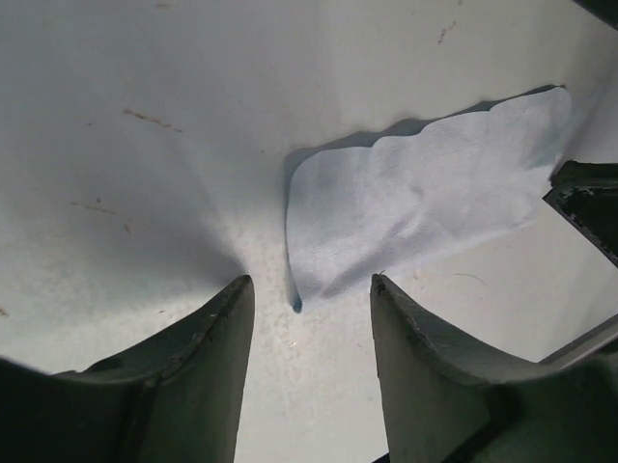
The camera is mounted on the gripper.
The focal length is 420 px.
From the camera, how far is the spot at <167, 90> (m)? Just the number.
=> 0.106
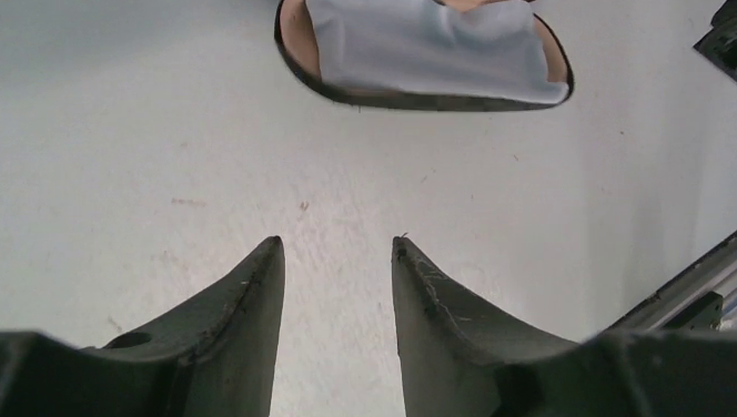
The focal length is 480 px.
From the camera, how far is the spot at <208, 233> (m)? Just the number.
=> 0.223
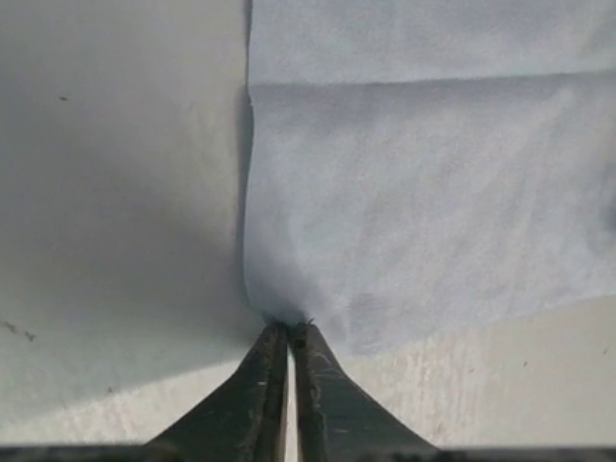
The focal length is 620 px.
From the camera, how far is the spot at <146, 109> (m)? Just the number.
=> 0.115
